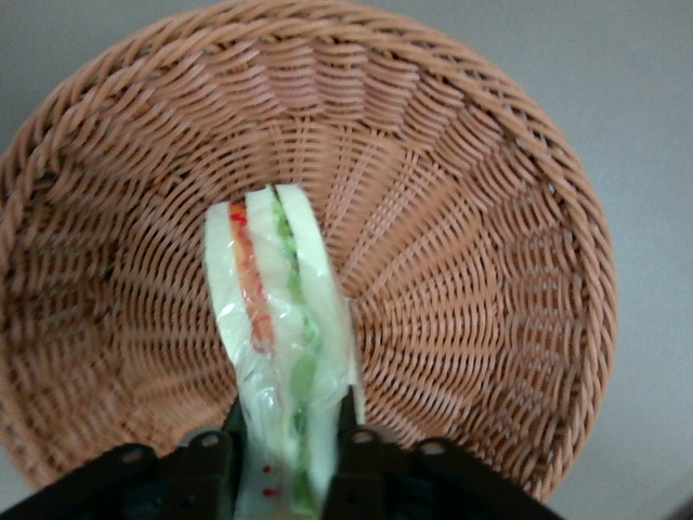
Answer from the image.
What's nearer the camera in this picture, the surface at <488, 354> or the surface at <29, 299>?
the surface at <29, 299>
i need the depth for the surface at <361, 503>
0.084 m
Estimate depth: the surface at <156, 392>.
0.238 m
Distance of the surface at <64, 309> from camera < 0.14 m?
no
Find the real distance, not the image one, between the surface at <64, 309> and the surface at <537, 488>.
0.253 m
